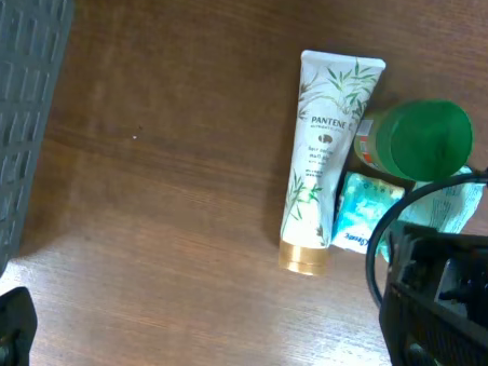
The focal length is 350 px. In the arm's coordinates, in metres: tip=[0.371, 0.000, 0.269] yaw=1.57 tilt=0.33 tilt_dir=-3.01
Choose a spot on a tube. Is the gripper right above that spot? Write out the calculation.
Tube: at (340, 77)
Going straight down, the gripper lands at: (221, 178)
Offset right in the picture ~ 0.110 m
Offset up in the picture ~ 0.100 m
Picture right, in the arm's axes = (cos(yaw), sin(yaw)) = (cos(1.57), sin(1.57)) = (0.001, 1.000)
Picture up, in the arm's axes = (-sin(yaw), cos(yaw)) = (-1.000, 0.001)
Move = offset right * picture right + offset up * picture up = 0.110 * (0.001, 1.000) + 0.100 * (-1.000, 0.001) = (-0.100, 0.110) m
New position = tip + move = (0.371, 0.000) + (-0.100, 0.110) = (0.271, 0.110) m
Distance to move = sqrt((-0.100)**2 + 0.110**2) = 0.149 m
Lined up (within 0.02 m)? 0.149 >= 0.02, so no
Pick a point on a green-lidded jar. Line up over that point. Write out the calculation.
Green-lidded jar: at (415, 137)
Going straight down, the gripper lands at: (221, 178)
Offset right in the picture ~ 0.152 m
Offset up in the picture ~ 0.045 m
Picture right, in the arm's axes = (cos(yaw), sin(yaw)) = (cos(1.57), sin(1.57)) = (0.001, 1.000)
Picture up, in the arm's axes = (-sin(yaw), cos(yaw)) = (-1.000, 0.001)
Move = offset right * picture right + offset up * picture up = 0.152 * (0.001, 1.000) + 0.045 * (-1.000, 0.001) = (-0.045, 0.152) m
New position = tip + move = (0.371, 0.000) + (-0.045, 0.152) = (0.326, 0.152) m
Distance to move = sqrt((-0.045)**2 + 0.152**2) = 0.159 m
Lined up before moving (within 0.02 m)? 0.159 >= 0.02, so no
